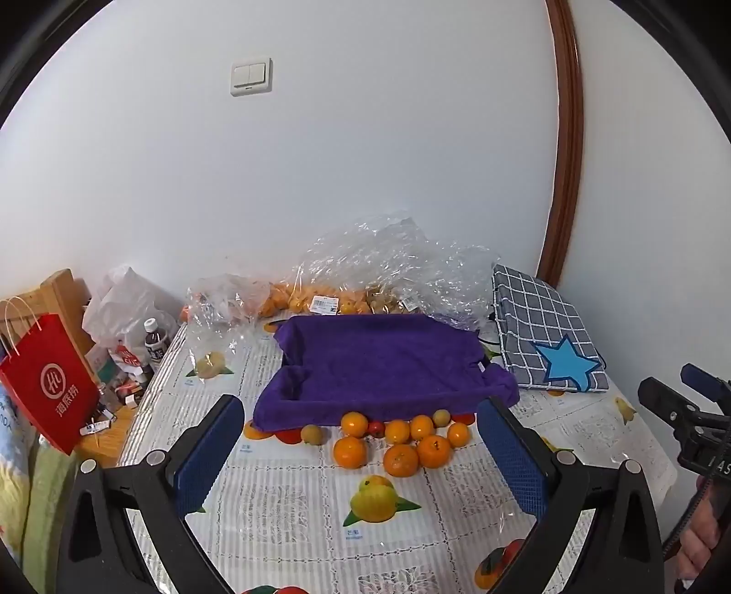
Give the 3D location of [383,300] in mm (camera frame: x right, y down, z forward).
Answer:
(45, -33, 578)

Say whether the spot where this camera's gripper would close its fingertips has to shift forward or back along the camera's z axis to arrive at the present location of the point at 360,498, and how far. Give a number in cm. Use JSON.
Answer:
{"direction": "forward", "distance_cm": 13.6}

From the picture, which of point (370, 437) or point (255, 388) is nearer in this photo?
point (370, 437)

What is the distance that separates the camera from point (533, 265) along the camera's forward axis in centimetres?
72.7

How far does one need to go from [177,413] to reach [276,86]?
639 millimetres

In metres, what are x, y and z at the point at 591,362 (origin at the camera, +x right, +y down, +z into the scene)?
(0.462, 0.092, 0.418)

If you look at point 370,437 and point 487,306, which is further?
point 487,306

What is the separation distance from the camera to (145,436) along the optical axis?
0.291 meters

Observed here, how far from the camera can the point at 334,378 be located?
0.426m

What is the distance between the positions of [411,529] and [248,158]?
2.266 feet

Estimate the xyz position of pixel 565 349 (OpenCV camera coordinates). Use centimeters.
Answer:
(41.6, 6.7, 45.8)

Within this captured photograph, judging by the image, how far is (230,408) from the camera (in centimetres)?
9.5

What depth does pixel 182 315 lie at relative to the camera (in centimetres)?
52.2

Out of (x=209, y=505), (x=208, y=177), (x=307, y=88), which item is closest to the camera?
(x=209, y=505)

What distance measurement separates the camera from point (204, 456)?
72 millimetres

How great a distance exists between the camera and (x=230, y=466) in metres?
0.286

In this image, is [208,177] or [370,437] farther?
[208,177]

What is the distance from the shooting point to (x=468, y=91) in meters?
0.460

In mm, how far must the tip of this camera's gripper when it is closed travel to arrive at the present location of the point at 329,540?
219

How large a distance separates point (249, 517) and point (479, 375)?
38.9cm

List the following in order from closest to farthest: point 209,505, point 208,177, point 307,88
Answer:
point 209,505 < point 307,88 < point 208,177

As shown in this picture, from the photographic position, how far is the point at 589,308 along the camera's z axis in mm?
567

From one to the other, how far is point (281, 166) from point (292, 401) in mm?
473

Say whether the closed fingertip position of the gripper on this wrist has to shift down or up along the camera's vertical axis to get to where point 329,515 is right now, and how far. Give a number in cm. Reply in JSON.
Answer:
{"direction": "down", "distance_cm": 18.0}

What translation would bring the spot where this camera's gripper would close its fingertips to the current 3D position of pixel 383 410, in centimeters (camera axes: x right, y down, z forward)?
(3.0, 8.9, 22.5)

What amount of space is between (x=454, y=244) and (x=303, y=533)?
0.669 m

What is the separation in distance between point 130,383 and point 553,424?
3.114 feet
